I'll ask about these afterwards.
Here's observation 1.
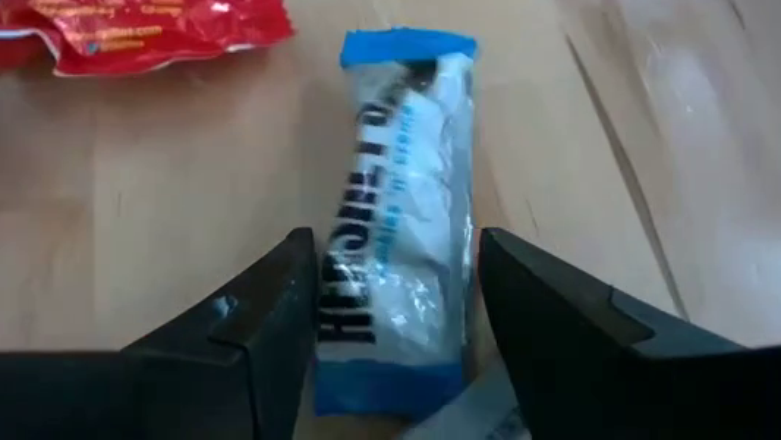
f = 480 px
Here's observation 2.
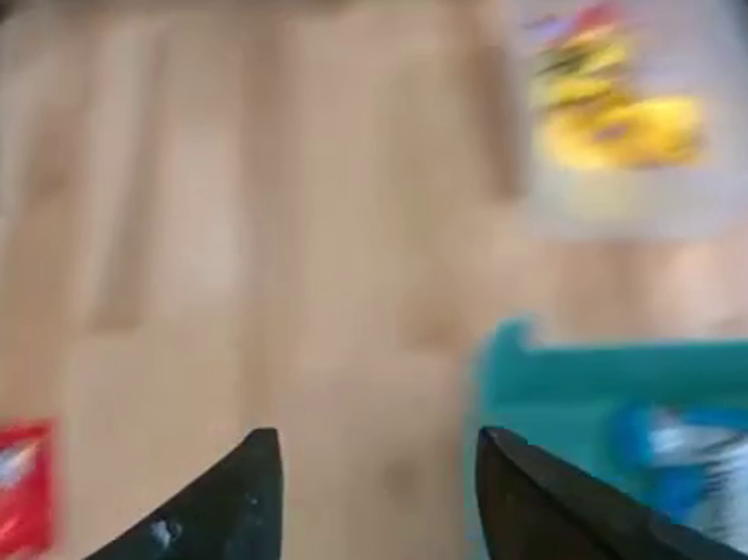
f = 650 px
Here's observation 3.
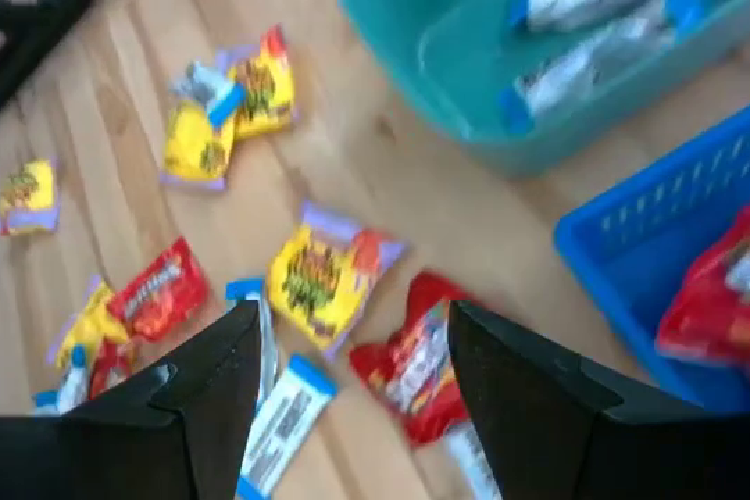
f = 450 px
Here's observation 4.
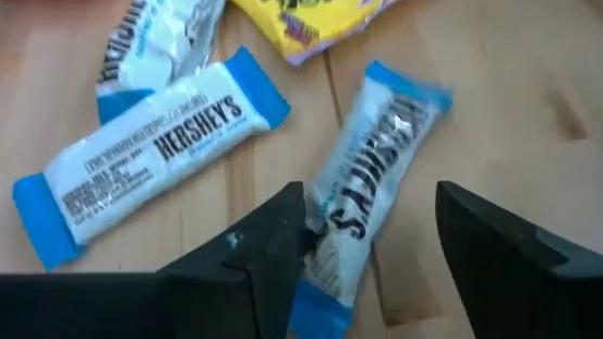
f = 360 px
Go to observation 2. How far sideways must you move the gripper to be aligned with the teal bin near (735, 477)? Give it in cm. 17.1 cm right
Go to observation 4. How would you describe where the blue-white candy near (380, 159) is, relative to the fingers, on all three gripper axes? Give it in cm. 0.0 cm left, 1.1 cm up, 0.7 cm forward
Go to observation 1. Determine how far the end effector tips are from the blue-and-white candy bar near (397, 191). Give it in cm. Approx. 2.0 cm
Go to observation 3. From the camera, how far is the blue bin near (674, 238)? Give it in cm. Approx. 19.4 cm
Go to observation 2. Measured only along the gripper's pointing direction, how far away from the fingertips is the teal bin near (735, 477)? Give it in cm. Approx. 15.9 cm
